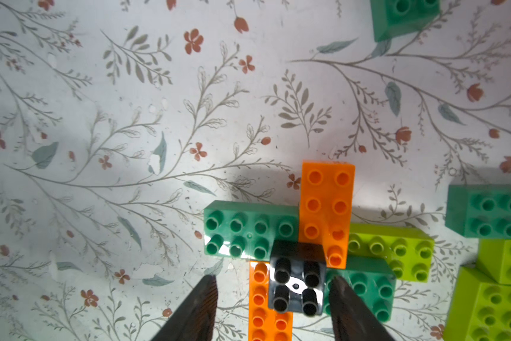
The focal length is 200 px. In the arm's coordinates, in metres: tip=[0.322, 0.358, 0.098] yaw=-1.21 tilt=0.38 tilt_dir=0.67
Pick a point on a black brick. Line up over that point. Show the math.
Black brick: pixel (295, 284)
Where the gripper would land: (276, 275)
Error right in the image ≈ 0.010 m
Error up in the image ≈ -0.005 m
Image right, in the arm's axes = (cos(yaw), sin(yaw)) = (cos(-1.21), sin(-1.21)) = (0.353, -0.936)
Image up, in the arm's axes = (-sin(yaw), cos(yaw)) = (0.936, 0.353)
Move = error right * image right + error up * image up = 0.010 * (0.353, -0.936) + (-0.005) * (0.936, 0.353) = (-0.001, -0.011) m
Goal = tip + move = (0.322, 0.358) + (-0.001, -0.011) = (0.321, 0.347) m
Length of the move = sqrt((-0.001)^2 + (-0.011)^2) = 0.011 m
Lined up already (within 0.02 m)? 0.011 < 0.02, so yes
